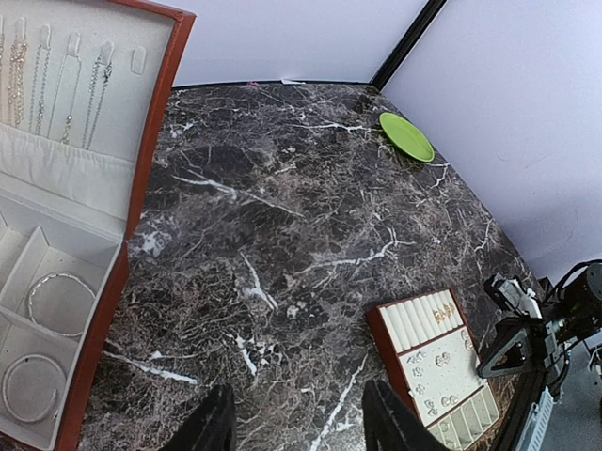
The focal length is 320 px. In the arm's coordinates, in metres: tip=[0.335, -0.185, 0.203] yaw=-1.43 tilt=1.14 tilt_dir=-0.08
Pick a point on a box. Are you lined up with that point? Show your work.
Box: pixel (88, 66)
Spot straight below the gripper: (202, 422)
Gap right in the picture: about -0.140 m
Gap up in the picture: about 0.169 m
Picture right, in the arm's axes = (cos(yaw), sin(yaw)) = (cos(-1.43), sin(-1.43)) = (0.140, -0.990)
Picture up, in the arm's axes = (-sin(yaw), cos(yaw)) = (0.990, 0.140)
Move = gap right * picture right + gap up * picture up = -0.140 * (0.140, -0.990) + 0.169 * (0.990, 0.140) = (0.148, 0.162) m
New position = tip + move = (0.335, -0.185) + (0.148, 0.162) = (0.483, -0.023) m
Distance to move = sqrt(0.148^2 + 0.162^2) = 0.219 m
Lined up (within 0.02 m)? 0.219 >= 0.02, so no
